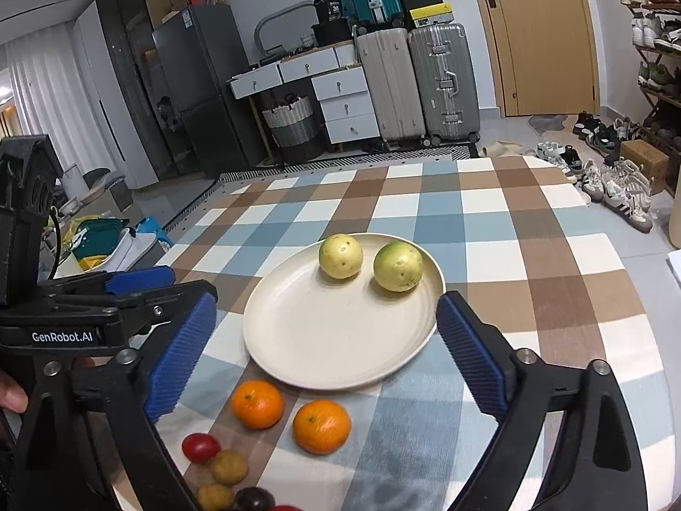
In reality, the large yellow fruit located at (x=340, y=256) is 5cm wide.
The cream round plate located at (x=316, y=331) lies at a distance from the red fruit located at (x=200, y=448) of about 15cm.
